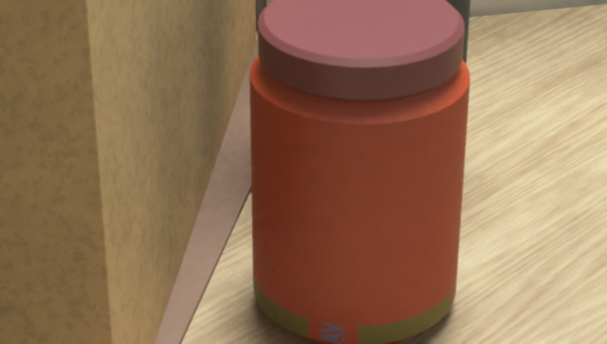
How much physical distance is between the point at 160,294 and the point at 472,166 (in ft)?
0.544

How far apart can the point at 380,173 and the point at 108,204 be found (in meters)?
0.091

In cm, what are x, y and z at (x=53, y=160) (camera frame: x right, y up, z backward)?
(-7.0, 0.3, -40.8)

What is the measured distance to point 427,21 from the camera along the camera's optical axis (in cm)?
47.3

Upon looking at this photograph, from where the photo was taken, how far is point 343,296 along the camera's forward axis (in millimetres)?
487

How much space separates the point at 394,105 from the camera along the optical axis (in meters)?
0.457

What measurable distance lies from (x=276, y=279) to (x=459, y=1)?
0.136 meters

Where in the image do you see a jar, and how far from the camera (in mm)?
(357, 166), 462 mm

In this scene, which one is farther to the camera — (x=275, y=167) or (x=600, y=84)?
(x=600, y=84)

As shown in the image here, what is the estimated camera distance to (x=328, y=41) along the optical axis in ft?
1.506

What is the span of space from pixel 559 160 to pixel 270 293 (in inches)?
6.76

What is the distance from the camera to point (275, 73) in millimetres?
465

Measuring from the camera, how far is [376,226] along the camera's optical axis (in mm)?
473

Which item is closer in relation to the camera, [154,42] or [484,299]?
[154,42]

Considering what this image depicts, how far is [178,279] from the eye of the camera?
538mm

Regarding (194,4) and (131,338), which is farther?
(194,4)

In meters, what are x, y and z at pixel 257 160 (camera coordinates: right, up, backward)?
(-0.015, 0.004, -0.487)

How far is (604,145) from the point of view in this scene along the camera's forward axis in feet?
2.069
